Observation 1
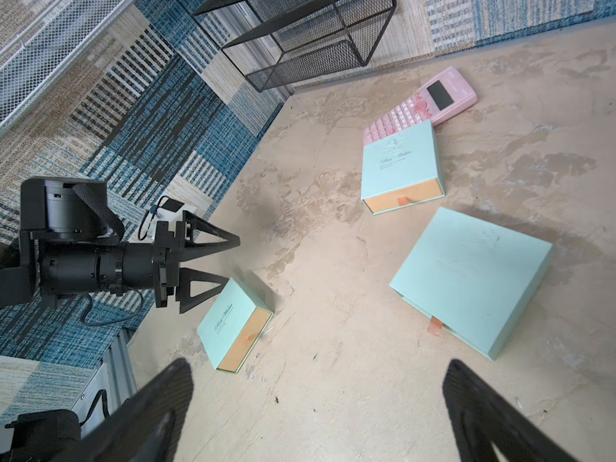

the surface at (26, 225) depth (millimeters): 276
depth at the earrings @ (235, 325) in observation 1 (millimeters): 366
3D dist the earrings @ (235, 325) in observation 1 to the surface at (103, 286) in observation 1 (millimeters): 161
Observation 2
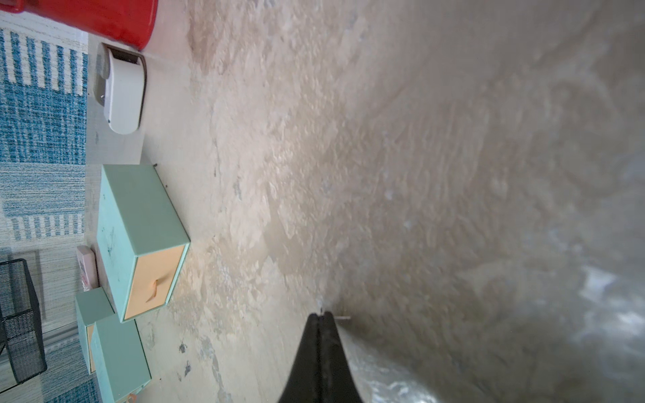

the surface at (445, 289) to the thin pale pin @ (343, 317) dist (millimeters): 45
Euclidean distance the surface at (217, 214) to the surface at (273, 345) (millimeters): 88
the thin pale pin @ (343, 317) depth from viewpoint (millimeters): 101
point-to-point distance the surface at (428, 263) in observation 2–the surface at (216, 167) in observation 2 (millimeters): 137
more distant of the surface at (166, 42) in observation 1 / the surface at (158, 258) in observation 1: surface at (166, 42) in observation 1
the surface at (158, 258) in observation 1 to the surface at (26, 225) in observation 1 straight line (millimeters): 123
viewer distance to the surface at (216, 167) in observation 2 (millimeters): 153
